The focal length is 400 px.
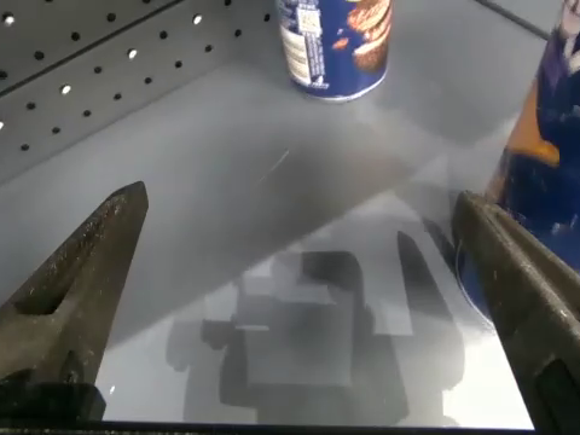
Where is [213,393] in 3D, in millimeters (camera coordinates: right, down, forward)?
(-36, 83, 186)

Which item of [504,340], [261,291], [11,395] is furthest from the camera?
[261,291]

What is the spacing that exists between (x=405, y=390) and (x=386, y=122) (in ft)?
0.514

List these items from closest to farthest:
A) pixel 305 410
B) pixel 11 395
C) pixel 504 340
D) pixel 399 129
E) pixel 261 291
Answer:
pixel 11 395 < pixel 504 340 < pixel 305 410 < pixel 261 291 < pixel 399 129

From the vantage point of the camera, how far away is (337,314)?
0.647 feet

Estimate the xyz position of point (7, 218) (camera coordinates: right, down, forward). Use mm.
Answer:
(-191, 0, 261)

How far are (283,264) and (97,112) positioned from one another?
180 millimetres

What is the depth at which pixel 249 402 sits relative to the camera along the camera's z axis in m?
0.182

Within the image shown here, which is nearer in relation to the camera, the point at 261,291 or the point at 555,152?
the point at 555,152

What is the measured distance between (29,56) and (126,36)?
0.059 m

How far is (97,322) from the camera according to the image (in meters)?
0.091

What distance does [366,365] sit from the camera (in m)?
0.184

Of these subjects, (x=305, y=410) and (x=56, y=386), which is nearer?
(x=56, y=386)

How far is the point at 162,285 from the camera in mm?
219

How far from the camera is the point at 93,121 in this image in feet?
0.931

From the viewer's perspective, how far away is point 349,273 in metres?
0.208

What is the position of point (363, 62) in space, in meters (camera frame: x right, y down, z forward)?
(0.043, -0.092, 0.244)

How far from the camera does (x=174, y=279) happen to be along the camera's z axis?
22.0cm

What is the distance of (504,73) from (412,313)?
0.177m

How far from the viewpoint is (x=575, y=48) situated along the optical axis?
0.094 m

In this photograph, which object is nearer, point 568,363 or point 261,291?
point 568,363

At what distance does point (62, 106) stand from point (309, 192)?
18.0 centimetres

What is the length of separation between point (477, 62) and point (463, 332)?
18.7 centimetres
